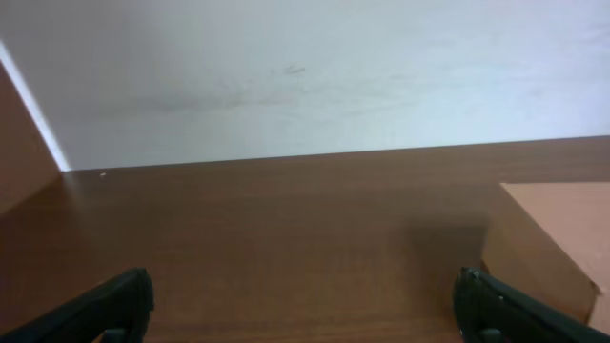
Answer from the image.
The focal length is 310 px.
Question: Depth reading at the point at [377, 151]?
(1) 407 mm
(2) 628 mm
Answer: 2

Question: Tell me how far into the scene the point at [68, 33] sits, measured from the camera.
(1) 550 mm
(2) 260 mm
Answer: 1

Question: I'd like the distance from the camera to the point at [493, 319].
(1) 77 mm
(2) 117 mm
Answer: 1

